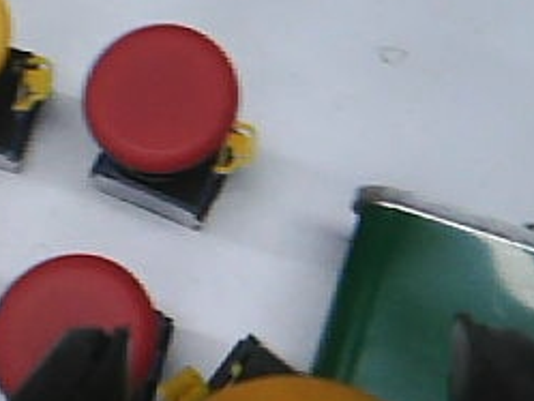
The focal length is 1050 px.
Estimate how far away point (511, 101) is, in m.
0.340
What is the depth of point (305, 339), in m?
0.315
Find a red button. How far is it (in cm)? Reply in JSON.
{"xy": [164, 86], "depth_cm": 25.5}
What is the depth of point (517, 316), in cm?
25.2
